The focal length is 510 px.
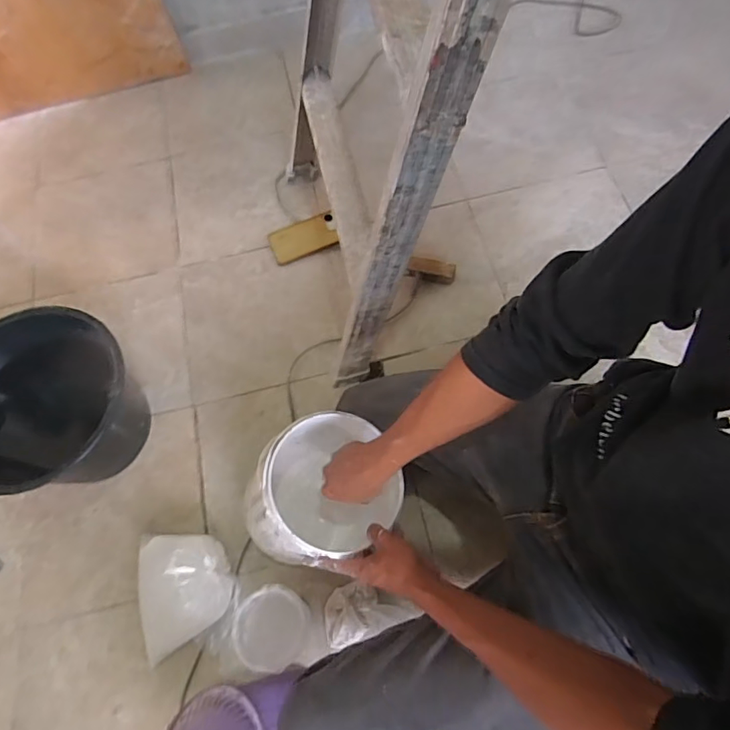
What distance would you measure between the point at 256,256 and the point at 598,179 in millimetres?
699

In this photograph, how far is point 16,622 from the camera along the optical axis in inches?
30.47

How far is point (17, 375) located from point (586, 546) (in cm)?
79.9

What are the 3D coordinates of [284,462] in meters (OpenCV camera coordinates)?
(-0.128, 0.155, 0.814)

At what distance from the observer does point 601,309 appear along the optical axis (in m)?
0.368

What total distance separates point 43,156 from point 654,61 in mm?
1373

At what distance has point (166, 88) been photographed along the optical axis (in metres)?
1.187

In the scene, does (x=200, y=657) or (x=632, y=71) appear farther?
(x=632, y=71)

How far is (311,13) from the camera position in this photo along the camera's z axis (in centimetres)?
77.0

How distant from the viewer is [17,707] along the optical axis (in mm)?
730

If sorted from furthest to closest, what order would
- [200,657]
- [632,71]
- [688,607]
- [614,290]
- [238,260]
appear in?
[632,71], [238,260], [200,657], [688,607], [614,290]

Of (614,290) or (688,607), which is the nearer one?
(614,290)

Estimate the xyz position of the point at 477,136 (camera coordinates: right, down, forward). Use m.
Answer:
(0.236, -0.477, 1.053)

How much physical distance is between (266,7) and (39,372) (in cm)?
92.7

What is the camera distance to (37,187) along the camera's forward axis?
1.105m

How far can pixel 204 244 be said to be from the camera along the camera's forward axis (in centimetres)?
101.6

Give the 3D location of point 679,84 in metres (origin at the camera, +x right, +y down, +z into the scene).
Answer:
(0.689, -0.616, 1.095)

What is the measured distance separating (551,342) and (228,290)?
0.711 m

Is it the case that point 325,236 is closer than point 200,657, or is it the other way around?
point 200,657

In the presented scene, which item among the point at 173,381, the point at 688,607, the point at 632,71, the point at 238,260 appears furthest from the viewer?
the point at 632,71

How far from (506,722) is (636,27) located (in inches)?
54.38

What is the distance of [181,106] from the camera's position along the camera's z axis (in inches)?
45.70

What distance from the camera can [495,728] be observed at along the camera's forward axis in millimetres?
461
